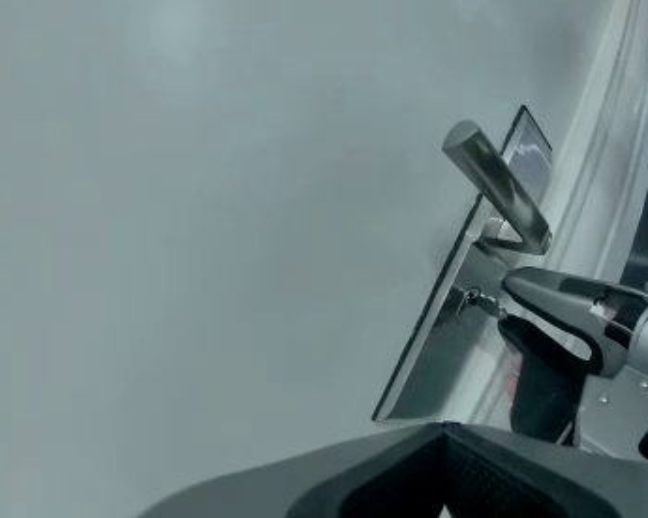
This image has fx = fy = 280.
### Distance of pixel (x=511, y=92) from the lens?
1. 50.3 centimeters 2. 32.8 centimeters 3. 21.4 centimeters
3.

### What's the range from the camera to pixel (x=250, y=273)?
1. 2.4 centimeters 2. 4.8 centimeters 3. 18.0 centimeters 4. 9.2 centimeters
3.

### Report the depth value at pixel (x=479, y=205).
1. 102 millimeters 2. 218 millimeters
2.

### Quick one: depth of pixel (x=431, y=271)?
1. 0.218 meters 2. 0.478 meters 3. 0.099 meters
1.

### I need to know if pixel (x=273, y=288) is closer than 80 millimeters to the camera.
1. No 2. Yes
1.

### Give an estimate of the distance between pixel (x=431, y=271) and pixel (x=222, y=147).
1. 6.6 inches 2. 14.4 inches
1.

